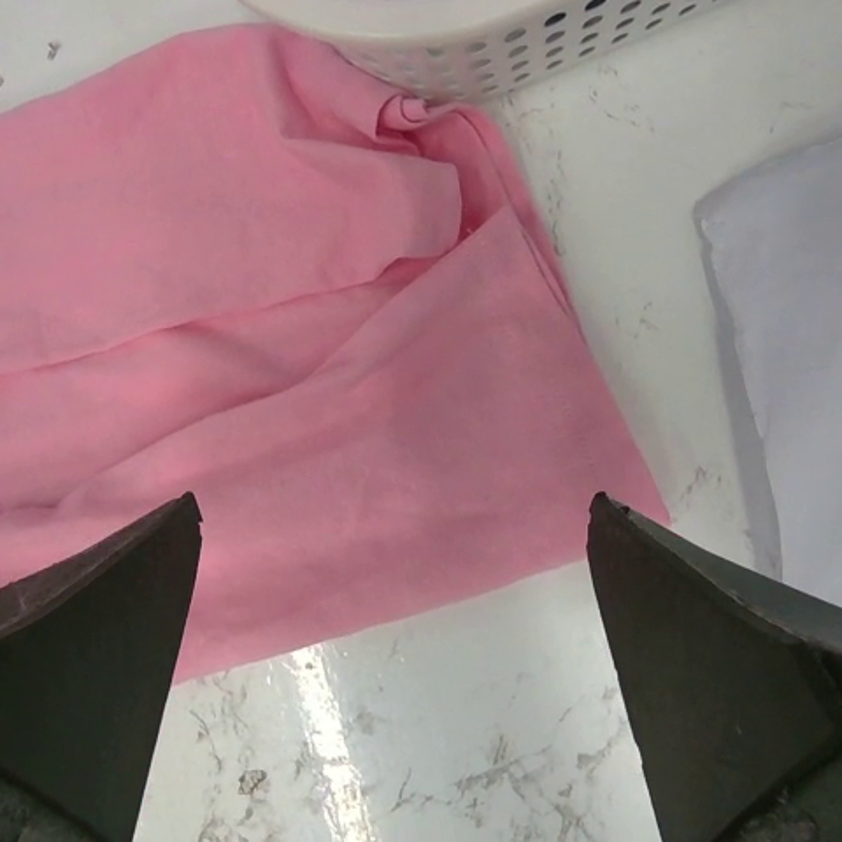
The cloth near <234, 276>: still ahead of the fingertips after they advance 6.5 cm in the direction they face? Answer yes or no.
yes
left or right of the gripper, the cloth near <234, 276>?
left
